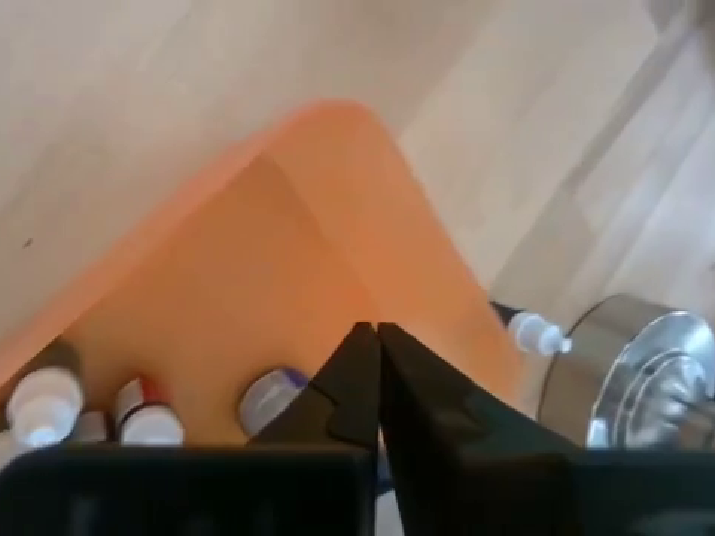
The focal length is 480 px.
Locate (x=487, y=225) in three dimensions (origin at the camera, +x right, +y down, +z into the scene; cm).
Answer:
(6.5, -2.1, 24.8)

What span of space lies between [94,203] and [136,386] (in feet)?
0.207

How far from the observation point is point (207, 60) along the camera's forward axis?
0.527 ft

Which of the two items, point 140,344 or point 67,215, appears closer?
point 67,215

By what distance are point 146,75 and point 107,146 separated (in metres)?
0.026

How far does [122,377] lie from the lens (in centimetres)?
16.8

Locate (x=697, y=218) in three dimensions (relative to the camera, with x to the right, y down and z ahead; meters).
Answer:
(0.236, -0.035, 0.354)

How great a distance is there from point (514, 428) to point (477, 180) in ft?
0.621

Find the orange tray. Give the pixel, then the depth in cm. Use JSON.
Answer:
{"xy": [289, 224], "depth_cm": 19.0}

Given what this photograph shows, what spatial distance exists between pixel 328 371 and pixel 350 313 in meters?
0.138

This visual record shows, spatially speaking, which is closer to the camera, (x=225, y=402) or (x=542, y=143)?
(x=225, y=402)

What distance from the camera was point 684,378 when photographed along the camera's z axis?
0.975 feet

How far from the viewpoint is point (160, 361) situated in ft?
0.571

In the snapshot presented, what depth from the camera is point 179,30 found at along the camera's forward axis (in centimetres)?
15.4

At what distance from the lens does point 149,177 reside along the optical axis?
159 millimetres

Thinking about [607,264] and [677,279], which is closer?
[607,264]

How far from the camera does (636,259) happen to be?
0.326 metres

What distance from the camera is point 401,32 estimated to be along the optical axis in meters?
0.198
